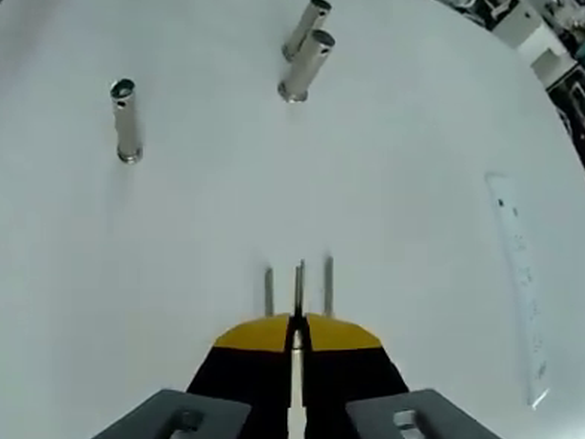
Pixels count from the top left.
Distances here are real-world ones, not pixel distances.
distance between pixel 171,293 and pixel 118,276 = 3.3 centimeters
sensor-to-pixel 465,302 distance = 24.8 centimeters
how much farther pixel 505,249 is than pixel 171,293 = 12.8 centimeters
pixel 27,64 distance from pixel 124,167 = 14.2 centimeters
